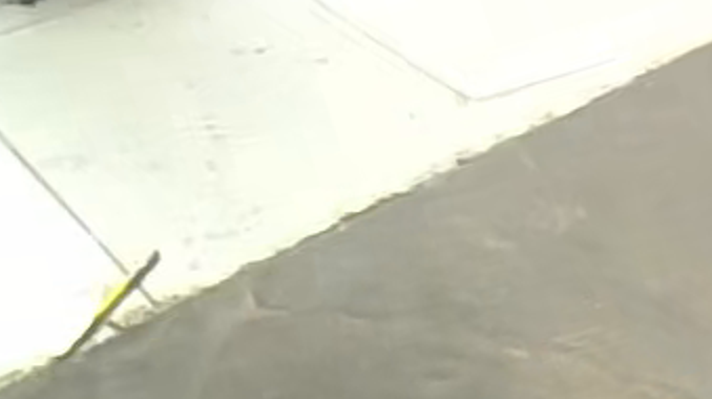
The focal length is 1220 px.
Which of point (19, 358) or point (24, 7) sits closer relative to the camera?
point (19, 358)

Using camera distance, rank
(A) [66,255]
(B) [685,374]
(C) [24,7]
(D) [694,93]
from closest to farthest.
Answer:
(B) [685,374] → (A) [66,255] → (D) [694,93] → (C) [24,7]

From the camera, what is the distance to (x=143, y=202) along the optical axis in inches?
33.67

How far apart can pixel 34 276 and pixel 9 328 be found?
0.149ft

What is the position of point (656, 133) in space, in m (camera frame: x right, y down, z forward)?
(0.217, -0.048, 0.883)

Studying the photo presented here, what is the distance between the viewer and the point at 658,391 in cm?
69.1

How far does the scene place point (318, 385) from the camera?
0.69 metres

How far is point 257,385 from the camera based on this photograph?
27.23 inches

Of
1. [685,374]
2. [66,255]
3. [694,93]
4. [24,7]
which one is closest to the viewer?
[685,374]

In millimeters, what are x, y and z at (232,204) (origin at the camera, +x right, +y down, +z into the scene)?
(-88, 4, 866)

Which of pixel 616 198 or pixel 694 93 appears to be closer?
pixel 616 198

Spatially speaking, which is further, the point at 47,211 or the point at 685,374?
the point at 47,211

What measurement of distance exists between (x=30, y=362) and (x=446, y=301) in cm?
25.0

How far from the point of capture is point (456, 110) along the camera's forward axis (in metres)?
0.94

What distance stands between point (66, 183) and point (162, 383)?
0.715 ft

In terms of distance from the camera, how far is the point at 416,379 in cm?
69.9

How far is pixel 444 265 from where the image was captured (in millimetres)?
767

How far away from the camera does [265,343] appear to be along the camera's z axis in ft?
2.36

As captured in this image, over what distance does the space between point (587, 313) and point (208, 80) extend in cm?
38.1

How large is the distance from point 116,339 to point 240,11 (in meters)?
0.41

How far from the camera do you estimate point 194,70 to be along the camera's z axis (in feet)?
3.21

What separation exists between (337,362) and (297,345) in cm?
2.6

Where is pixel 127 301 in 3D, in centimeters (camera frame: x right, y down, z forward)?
(-14.2, 6.3, 76.0)
